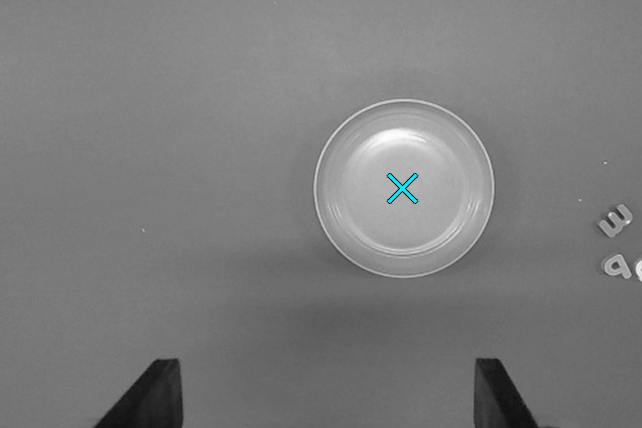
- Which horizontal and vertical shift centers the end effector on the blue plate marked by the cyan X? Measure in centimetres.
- 5.6 centimetres to the right; 2.0 centimetres up
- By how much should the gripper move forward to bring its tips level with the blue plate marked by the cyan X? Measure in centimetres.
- approx. 40.2 centimetres
